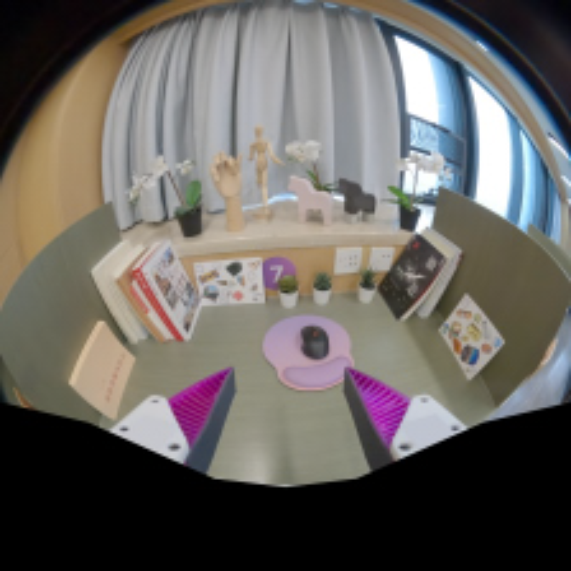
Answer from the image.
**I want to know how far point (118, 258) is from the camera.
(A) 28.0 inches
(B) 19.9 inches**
(B)

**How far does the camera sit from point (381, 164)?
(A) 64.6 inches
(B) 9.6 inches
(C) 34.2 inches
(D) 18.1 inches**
(C)

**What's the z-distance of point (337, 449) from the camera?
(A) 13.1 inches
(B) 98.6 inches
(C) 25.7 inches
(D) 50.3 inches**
(A)

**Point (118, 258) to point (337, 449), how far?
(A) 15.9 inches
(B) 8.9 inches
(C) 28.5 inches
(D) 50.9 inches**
(C)

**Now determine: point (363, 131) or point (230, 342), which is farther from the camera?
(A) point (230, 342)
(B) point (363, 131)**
(B)

